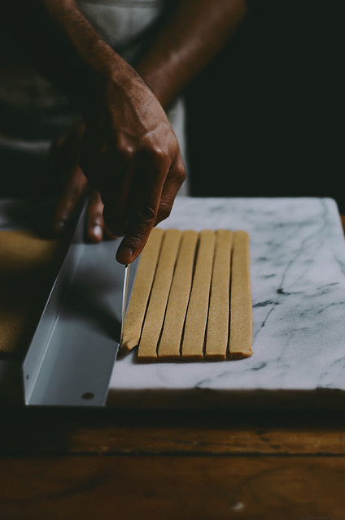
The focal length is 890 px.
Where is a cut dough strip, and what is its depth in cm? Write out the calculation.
Location: (159, 296)
Edges: (146, 359), (175, 229)
Apparent span = √((175 - 146)² + (359 - 229)²) = 133 px
Actual span ≈ 10.8 cm
Depth = focal length · actual span / apparent span = 890 · 10.8 / 133 = 72.3 cm
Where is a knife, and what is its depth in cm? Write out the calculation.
Location: (124, 299)
Edges: (120, 345), (127, 264)
Apparent span = √((127 - 120)² + (345 - 264)²) = 81 px
Actual span ≈ 6.3 cm
Depth = focal length · actual span / apparent span = 890 · 6.3 / 81 = 69.2 cm
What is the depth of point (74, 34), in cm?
75.9
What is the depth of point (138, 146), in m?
0.69
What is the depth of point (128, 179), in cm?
69.3
